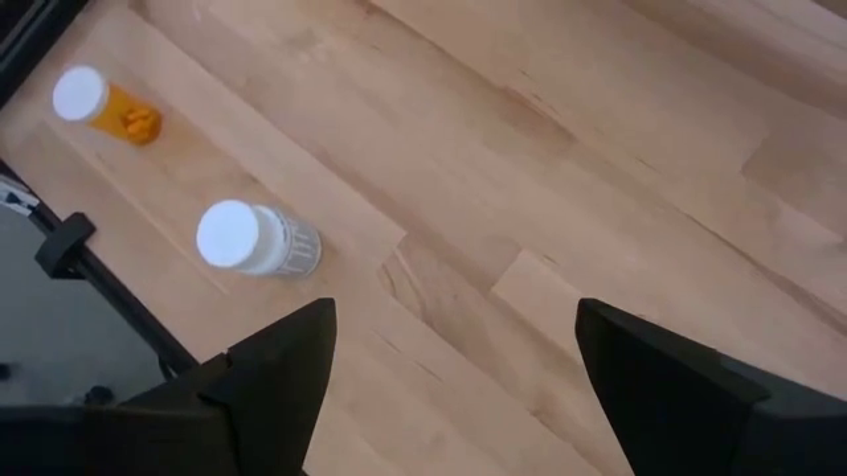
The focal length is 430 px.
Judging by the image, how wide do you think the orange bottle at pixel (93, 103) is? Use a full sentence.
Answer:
The real width of the orange bottle at pixel (93, 103) is roughly 3.8 cm.
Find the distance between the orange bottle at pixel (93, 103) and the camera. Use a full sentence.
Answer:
The orange bottle at pixel (93, 103) is at a depth of 33.5 cm.
